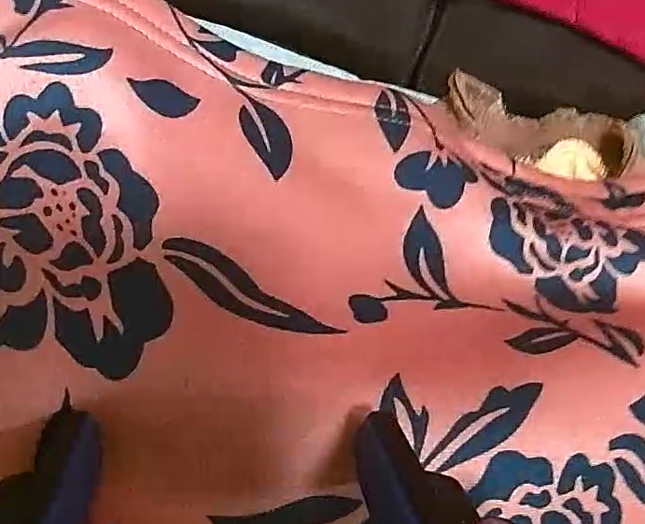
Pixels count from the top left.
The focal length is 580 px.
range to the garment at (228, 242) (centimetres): 15.6
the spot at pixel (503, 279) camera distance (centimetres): 19.2
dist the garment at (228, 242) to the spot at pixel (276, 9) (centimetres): 26.5
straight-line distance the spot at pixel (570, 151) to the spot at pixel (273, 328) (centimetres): 25.2
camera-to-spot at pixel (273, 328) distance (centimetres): 14.7
